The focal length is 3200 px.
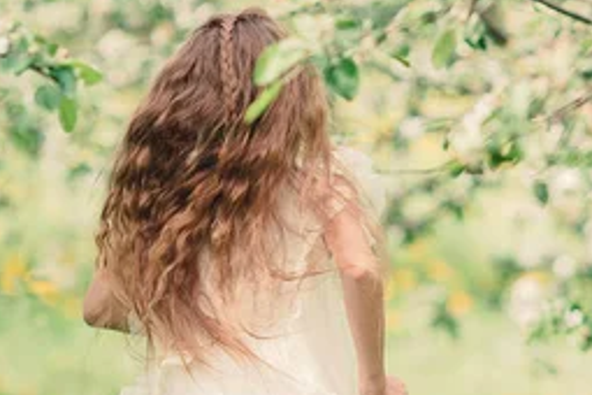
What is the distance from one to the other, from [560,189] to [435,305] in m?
1.30

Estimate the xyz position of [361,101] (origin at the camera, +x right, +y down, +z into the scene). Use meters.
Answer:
(0.22, -0.33, 10.95)

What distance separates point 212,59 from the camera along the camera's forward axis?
5577mm

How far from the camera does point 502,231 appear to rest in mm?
19014

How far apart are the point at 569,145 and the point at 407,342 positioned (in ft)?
28.0

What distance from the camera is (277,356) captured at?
5732mm

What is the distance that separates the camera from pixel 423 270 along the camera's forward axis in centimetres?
1751

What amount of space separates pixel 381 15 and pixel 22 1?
3.81 feet

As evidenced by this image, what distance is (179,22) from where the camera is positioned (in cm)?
955

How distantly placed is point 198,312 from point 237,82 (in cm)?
42

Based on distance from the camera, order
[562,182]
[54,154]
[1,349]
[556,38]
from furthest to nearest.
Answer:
[1,349]
[54,154]
[562,182]
[556,38]

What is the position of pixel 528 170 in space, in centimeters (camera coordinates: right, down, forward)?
(47, -5, 643)

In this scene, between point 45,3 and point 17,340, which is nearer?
point 45,3

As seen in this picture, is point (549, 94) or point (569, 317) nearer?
point (549, 94)

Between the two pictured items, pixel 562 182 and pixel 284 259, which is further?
pixel 562 182

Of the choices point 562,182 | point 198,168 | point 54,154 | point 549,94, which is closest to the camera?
point 549,94

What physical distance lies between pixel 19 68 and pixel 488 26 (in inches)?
106

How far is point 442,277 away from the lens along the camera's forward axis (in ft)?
55.5

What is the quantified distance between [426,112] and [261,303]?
387cm

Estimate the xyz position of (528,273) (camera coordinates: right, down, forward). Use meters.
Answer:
(0.80, 0.26, 11.04)

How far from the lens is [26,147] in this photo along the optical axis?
9170mm

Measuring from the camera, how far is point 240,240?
5589 mm

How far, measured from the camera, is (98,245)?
5.91 meters
